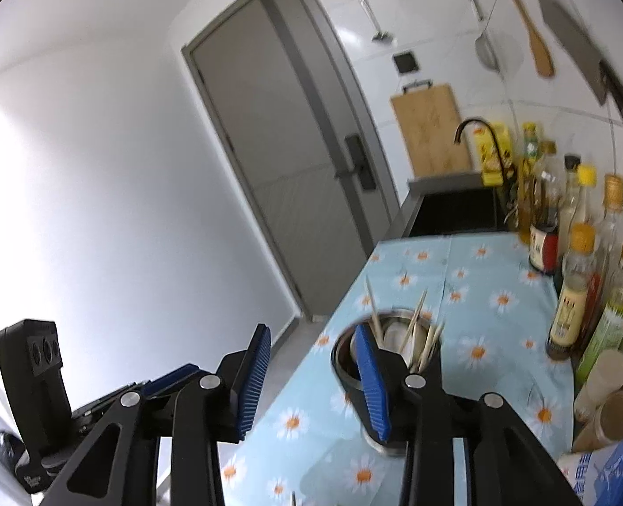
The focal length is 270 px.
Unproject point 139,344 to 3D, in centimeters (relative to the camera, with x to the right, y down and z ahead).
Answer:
(-88.4, 45.7, 113.2)

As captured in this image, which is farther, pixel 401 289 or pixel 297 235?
pixel 297 235

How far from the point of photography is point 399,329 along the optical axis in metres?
0.281

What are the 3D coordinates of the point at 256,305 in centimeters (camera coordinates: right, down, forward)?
(-36.7, 35.2, 178.2)

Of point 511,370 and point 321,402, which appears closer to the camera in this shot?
point 511,370

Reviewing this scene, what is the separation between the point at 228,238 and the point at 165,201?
0.471 meters

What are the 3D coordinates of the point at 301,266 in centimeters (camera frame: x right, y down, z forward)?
(-6.5, 9.0, 179.0)

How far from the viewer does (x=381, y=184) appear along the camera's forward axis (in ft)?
3.994

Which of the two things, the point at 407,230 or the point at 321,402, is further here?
the point at 407,230

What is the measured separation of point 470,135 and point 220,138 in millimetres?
1364

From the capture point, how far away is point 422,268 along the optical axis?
23.64 inches

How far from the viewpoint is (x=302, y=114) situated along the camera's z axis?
121.7cm

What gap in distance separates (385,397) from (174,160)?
1.604 meters

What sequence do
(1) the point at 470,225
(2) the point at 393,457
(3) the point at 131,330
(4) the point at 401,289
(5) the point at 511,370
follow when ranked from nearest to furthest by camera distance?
(2) the point at 393,457
(5) the point at 511,370
(4) the point at 401,289
(1) the point at 470,225
(3) the point at 131,330

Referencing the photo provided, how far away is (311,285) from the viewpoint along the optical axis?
6.055ft

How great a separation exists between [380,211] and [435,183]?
336 millimetres

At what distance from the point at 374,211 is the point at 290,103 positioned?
0.691m

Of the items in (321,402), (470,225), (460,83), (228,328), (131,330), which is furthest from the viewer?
(228,328)

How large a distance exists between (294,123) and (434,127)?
68.4cm

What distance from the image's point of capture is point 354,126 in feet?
3.695

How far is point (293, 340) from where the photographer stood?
6.357 feet

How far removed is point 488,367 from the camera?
310 millimetres

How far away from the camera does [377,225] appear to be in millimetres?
1348
